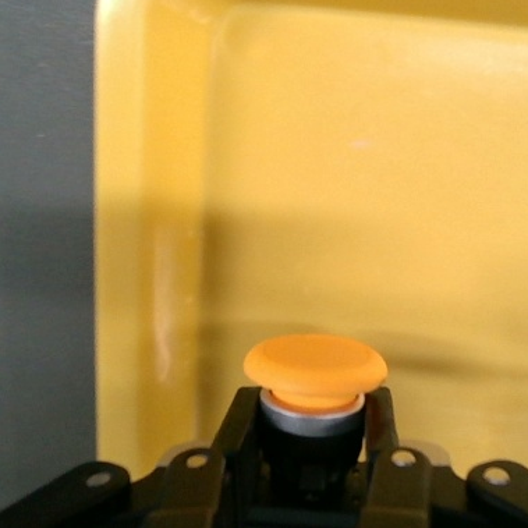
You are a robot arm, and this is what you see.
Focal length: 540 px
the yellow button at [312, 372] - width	37 mm
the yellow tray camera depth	179 mm
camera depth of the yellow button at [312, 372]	138 mm
